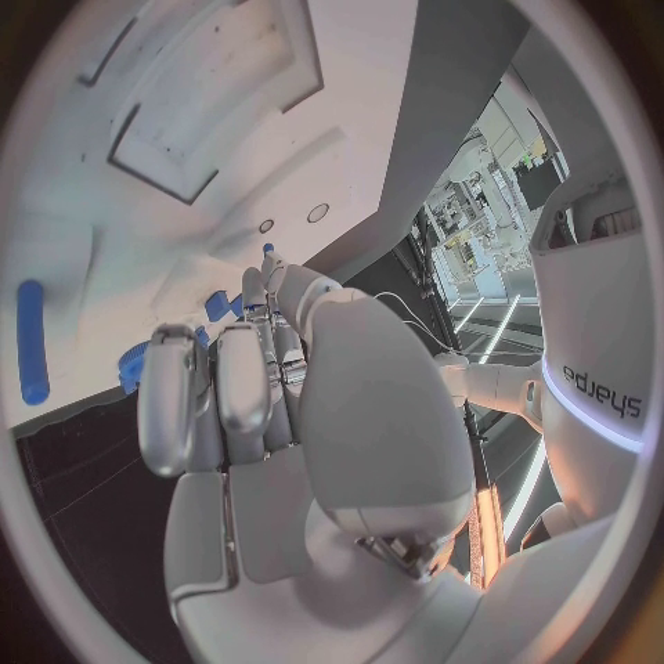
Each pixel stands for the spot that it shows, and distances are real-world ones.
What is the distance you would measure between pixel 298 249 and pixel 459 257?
3465 mm

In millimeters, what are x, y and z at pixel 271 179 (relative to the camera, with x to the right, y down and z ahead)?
(-32, -73, 96)

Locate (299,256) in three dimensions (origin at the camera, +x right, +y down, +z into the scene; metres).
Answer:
(-0.032, -0.074, 0.224)

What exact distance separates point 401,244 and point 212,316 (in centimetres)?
72.4

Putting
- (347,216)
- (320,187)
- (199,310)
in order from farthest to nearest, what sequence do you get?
(347,216) → (199,310) → (320,187)

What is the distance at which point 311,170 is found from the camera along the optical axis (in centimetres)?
11.0

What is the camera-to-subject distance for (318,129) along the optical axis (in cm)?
8.3

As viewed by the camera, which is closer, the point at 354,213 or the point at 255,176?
the point at 255,176

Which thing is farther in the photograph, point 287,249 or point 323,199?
point 287,249

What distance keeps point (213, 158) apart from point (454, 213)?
3.738 metres

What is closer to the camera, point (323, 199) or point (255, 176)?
point (255, 176)

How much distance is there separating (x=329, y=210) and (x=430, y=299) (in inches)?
25.24

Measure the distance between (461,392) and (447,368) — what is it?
65 mm

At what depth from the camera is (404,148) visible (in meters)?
0.143

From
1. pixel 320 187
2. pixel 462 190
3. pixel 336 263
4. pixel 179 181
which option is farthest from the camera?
pixel 462 190

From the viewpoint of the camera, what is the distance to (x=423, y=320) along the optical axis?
0.656 metres

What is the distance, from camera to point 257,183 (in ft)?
0.303

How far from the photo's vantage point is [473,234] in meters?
2.462

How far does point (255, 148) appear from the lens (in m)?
0.072

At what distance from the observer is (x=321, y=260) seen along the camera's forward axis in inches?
11.82

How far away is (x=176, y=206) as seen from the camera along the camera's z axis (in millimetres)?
70

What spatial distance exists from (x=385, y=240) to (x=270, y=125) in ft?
1.428

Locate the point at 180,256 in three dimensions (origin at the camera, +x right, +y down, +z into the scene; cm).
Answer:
(-9.6, -4.0, 9.8)
